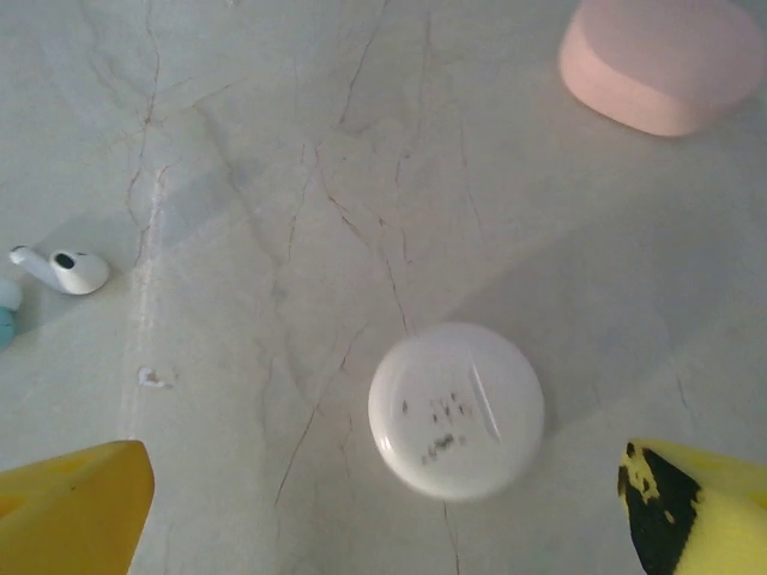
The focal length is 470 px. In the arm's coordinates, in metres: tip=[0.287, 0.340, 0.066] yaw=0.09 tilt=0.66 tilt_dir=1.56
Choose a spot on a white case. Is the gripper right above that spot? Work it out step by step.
White case: at (456, 409)
Where the gripper would land: (375, 443)
Offset right in the image ≈ 0.022 m
Offset up in the image ≈ 0.008 m
Image right, in the arm's axes = (cos(yaw), sin(yaw)) = (cos(0.09), sin(0.09)) = (0.996, 0.090)
Image up, in the arm's axes = (-sin(yaw), cos(yaw)) = (-0.090, 0.996)
Move = offset right · image right + offset up · image up = 0.022 · (0.996, 0.090) + 0.008 · (-0.090, 0.996) = (0.021, 0.010) m
Target = tip + move = (0.287, 0.340) + (0.021, 0.010) = (0.308, 0.350) m
Length of the move = √(0.021² + 0.010²) = 0.023 m
Lined up (within 0.02 m)? 0.023 ≥ 0.02, so no
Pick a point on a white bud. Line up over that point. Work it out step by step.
White bud: at (60, 270)
Where the gripper would land: (375, 443)
Offset right in the image ≈ -0.095 m
Offset up in the image ≈ 0.051 m
Image right, in the arm's axes = (cos(yaw), sin(yaw)) = (cos(0.09), sin(0.09)) = (0.996, 0.090)
Image up, in the arm's axes = (-sin(yaw), cos(yaw)) = (-0.090, 0.996)
Move = offset right · image right + offset up · image up = -0.095 · (0.996, 0.090) + 0.051 · (-0.090, 0.996) = (-0.099, 0.042) m
Target = tip + move = (0.287, 0.340) + (-0.099, 0.042) = (0.188, 0.382) m
Length of the move = √((-0.099)² + 0.042²) = 0.108 m
Lined up before the move (within 0.02 m)? 0.108 ≥ 0.02, so no
